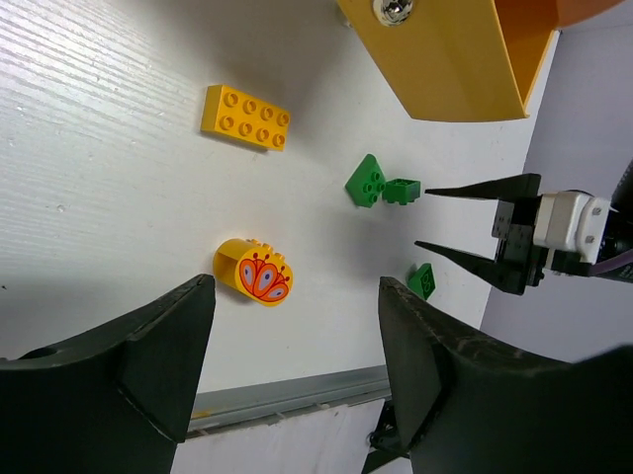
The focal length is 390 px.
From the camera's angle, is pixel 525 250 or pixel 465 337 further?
pixel 525 250

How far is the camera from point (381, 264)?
47.7cm

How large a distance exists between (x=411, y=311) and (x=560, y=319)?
812mm

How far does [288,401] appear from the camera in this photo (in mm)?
414

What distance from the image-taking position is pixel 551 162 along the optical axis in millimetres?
800

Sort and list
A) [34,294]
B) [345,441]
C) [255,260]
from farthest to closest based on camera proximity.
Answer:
[345,441] > [255,260] > [34,294]

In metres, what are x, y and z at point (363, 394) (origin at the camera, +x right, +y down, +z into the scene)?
(0.073, 0.206, 0.519)

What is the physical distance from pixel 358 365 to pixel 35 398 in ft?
1.542

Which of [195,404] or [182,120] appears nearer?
[182,120]

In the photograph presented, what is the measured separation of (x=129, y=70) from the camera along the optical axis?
9.23 inches

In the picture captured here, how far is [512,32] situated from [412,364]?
0.860ft

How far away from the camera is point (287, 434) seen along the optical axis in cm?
41.1

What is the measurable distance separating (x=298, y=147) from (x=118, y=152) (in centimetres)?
15.3

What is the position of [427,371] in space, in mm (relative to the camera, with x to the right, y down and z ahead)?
(26, 29, 85)

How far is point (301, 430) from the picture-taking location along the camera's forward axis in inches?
16.82

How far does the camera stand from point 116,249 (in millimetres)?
252

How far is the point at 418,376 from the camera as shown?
3.66 inches

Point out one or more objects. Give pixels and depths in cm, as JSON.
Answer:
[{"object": "yellow toy block", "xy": [255, 274], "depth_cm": 29.9}]
